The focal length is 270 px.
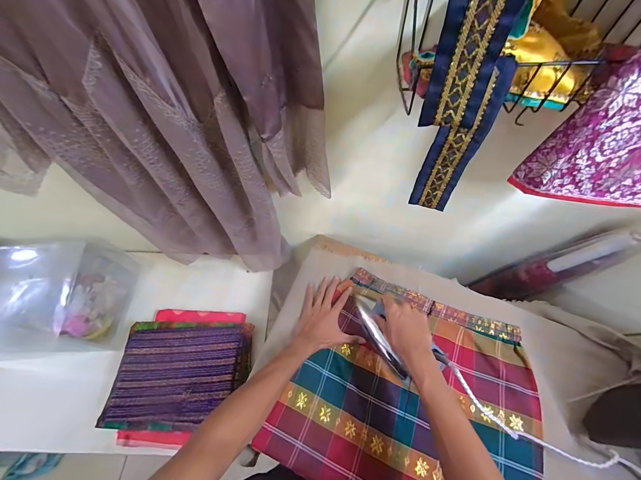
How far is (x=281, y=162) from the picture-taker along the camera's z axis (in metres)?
0.43

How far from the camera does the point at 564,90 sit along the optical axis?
0.897ft

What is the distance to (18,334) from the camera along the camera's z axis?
0.84m

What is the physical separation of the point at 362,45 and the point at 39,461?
193.5 cm

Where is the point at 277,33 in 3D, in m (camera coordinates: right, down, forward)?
(-0.049, -0.237, 0.314)

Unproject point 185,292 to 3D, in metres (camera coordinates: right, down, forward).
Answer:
(-0.397, 0.153, 0.805)

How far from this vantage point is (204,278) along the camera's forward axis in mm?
821

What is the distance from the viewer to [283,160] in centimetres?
42.8

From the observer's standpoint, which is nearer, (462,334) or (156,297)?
(462,334)

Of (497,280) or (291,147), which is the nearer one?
(291,147)

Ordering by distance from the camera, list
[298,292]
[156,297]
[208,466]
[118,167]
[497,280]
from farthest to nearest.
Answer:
1. [497,280]
2. [156,297]
3. [298,292]
4. [118,167]
5. [208,466]

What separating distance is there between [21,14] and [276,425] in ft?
2.21

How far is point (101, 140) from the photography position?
0.42 m

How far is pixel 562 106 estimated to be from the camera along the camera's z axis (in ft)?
0.93

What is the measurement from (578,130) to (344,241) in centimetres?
53.6

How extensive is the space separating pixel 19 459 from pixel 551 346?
6.564 ft

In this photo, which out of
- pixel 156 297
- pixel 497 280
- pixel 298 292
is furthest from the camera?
pixel 497 280

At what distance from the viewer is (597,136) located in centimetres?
29.4

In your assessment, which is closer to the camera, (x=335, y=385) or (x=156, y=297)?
(x=335, y=385)

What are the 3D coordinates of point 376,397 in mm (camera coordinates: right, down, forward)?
(111, 313, 546)

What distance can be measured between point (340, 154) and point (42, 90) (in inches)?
16.73

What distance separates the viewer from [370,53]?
348mm

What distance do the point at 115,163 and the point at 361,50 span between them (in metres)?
0.43
